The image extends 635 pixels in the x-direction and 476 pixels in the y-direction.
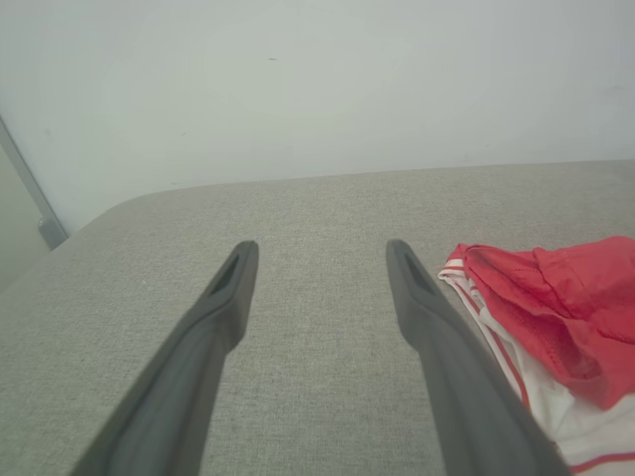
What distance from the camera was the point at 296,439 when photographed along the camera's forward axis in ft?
0.625

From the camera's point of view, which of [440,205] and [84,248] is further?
[84,248]

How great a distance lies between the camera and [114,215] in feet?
1.604

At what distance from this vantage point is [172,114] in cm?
67.9

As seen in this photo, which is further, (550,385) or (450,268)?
(450,268)

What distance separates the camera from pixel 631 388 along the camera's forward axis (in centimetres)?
15.7

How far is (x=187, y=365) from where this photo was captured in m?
0.071

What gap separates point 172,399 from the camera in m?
0.065

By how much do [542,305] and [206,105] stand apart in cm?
66.8

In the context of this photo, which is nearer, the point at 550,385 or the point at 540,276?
the point at 550,385

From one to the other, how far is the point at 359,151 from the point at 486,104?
26.4 cm

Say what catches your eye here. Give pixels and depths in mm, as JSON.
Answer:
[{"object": "garment", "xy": [612, 318], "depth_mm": 195}]

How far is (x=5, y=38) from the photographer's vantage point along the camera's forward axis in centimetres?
62.3

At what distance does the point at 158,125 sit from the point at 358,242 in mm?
581

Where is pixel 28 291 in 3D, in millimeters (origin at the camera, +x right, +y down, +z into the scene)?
(-308, 57, 353)

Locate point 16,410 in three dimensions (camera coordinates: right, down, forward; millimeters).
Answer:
(-209, 120, 228)

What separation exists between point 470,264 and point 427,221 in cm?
10.8

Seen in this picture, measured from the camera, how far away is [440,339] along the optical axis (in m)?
0.069
